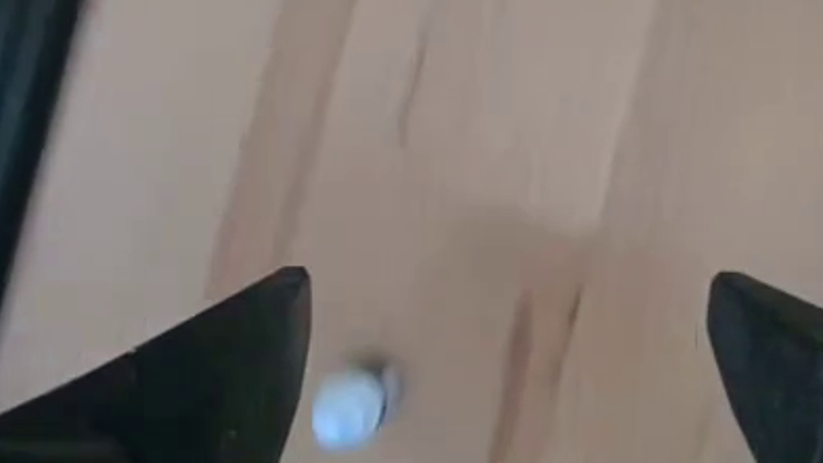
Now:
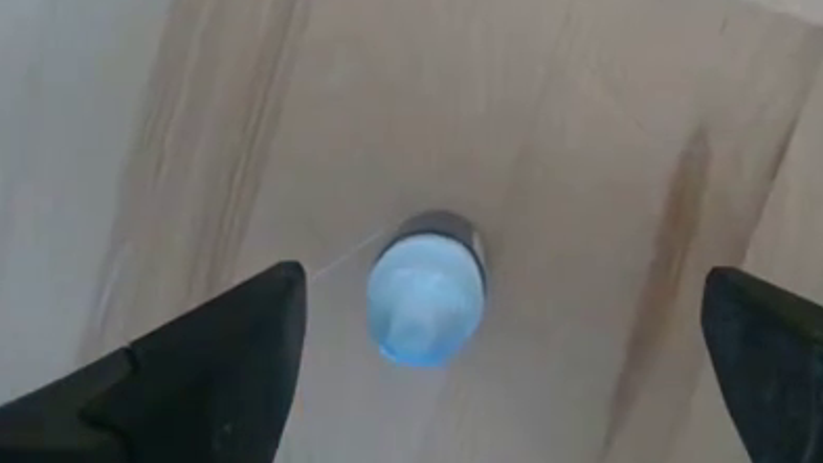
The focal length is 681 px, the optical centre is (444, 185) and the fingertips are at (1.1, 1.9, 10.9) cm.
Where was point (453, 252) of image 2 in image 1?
[365, 378]
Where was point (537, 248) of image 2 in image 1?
[430, 373]
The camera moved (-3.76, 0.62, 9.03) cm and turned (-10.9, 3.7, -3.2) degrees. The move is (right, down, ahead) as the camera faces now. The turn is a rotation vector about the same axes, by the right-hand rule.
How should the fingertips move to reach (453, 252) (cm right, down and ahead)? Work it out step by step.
Match in image 1: (365, 378)
Lens distortion: small
Corrected for the turn = (365, 378) rotated by (10.9, -3.7, 3.2) degrees = (317, 239)
Parallax in x = 317 - 453 = -136 px
Pixels from centre = 317 - 444 = -127 px
Depth = (focal length · move right - pixels from centre · move ahead) / parallax = (681 · (-3.76) - (-127) · 9.03) / (-136) = (-2560.56 - (-1146.81)) / (-136) = -1413.75 / (-136) = 10.4 cm
Right of the camera = (x - centre x) · depth / focal length = (453 - 444) · 10.4 / 681 = 0.1 cm
Down from the camera = (y - centre y) · depth / focal length = (252 - 185) · 10.4 / 681 = 1.0 cm
Offset = (right, down, depth) - fingertips = (0.1, 1.0, 10.4) - (1.1, 1.9, 10.9) = (-1.0, -0.9, -0.5) cm
If I closed now, would that point be between the fingertips? yes
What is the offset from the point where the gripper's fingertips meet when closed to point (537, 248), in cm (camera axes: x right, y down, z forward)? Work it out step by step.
Match in image 1: (430, 373)
Lens distortion: small
Corrected for the turn = (430, 373) rotated by (10.9, -3.7, 3.2) degrees = (380, 237)
Parallax in x = 380 - 537 = -157 px
Pixels from centre = 380 - 444 = -64 px
Depth = (focal length · move right - pixels from centre · move ahead) / parallax = (681 · (-3.76) - (-64) · 9.03) / (-157) = (-2560.56 - (-577.92)) / (-157) = -1982.64 / (-157) = 12.6 cm
Right of the camera = (x - centre x) · depth / focal length = (537 - 444) · 12.6 / 681 = 1.7 cm
Down from the camera = (y - centre y) · depth / focal length = (248 - 185) · 12.6 / 681 = 1.2 cm
Offset = (right, down, depth) - fingertips = (1.7, 1.2, 12.6) - (1.1, 1.9, 10.9) = (0.6, -0.7, 1.7) cm
If I closed now, would that point be between the fingertips? no
